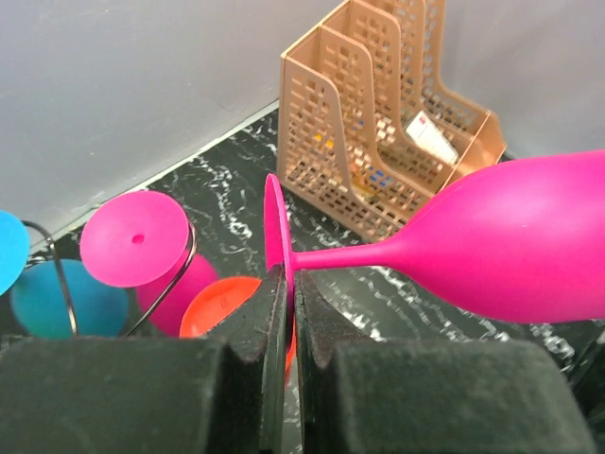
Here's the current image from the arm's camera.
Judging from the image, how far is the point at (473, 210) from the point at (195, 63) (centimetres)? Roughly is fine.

About 58 cm, straight-line.

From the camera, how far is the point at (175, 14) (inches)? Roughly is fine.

Close to 21 in.

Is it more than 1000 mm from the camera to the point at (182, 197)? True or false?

False

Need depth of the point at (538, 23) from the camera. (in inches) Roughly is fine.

Its depth is about 25 in.

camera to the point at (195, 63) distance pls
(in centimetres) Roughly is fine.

Depth: 60 cm.

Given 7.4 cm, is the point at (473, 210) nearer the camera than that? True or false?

False

